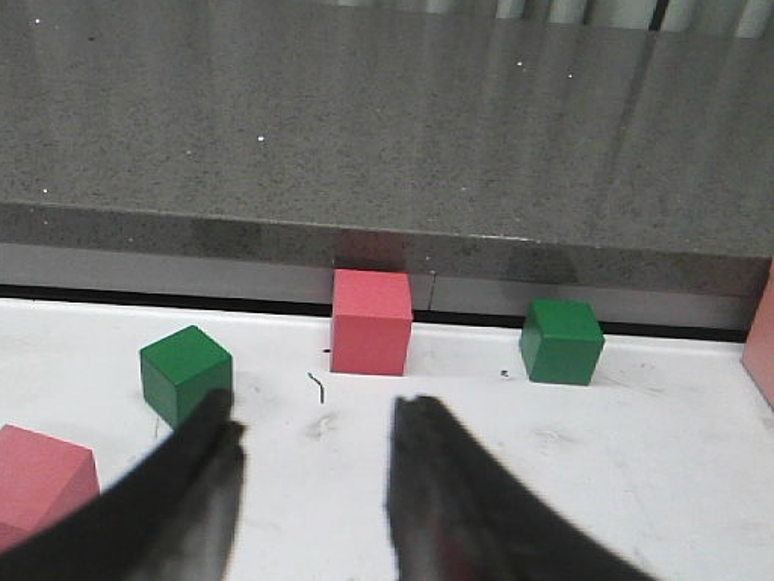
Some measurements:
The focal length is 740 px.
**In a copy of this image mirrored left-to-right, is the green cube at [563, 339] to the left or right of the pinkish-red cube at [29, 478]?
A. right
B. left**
B

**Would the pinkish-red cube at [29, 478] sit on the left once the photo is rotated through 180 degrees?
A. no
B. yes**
A

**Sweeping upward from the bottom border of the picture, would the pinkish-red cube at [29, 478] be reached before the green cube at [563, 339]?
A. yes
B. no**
A

